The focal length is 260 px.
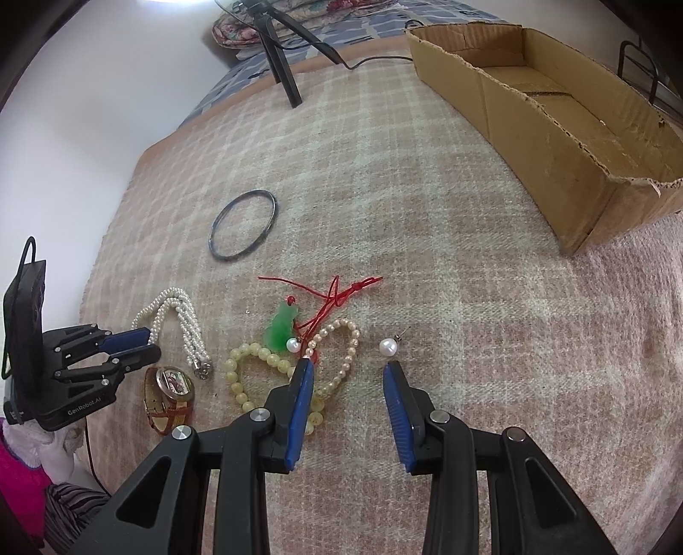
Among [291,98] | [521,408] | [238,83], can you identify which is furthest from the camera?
[238,83]

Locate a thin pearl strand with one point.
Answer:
(342,354)

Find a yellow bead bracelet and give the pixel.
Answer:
(252,372)

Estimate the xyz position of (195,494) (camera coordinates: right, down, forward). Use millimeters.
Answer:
(-42, 56, 49)

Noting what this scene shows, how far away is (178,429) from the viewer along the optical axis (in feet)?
0.21

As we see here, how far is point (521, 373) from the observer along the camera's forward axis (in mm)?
100

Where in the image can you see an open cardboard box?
(555, 141)

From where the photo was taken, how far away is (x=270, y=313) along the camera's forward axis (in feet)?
0.52

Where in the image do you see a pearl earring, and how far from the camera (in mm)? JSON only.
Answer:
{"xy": [389, 346], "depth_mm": 123}

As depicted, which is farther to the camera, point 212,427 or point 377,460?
point 212,427

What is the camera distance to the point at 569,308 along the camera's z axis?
99mm

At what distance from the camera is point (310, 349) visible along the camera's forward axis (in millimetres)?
141

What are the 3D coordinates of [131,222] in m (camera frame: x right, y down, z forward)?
(-0.364, -0.128, 0.328)

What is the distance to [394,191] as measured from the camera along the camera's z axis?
157mm

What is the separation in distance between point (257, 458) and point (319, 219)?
14.7 cm

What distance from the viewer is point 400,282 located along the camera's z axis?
136 mm

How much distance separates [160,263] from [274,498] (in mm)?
252

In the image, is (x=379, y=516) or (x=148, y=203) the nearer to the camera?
(x=379, y=516)

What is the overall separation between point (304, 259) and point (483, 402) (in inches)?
5.13

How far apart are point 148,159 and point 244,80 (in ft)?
1.02

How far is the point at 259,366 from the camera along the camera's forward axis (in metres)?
0.15
